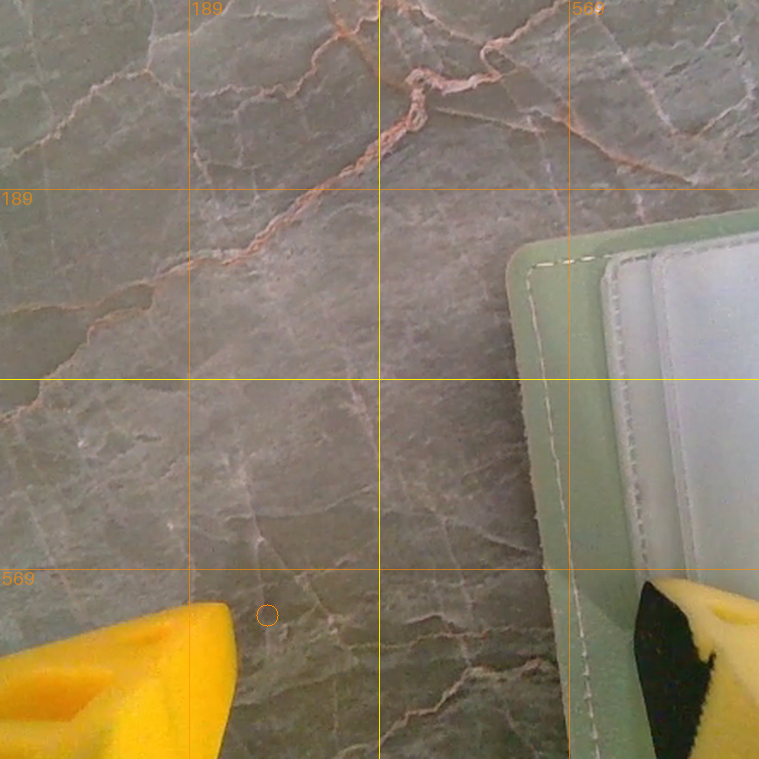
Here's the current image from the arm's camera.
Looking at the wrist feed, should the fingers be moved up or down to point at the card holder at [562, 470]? up
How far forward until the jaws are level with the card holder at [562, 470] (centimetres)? roughly 1.5 cm
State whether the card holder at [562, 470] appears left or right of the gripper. right
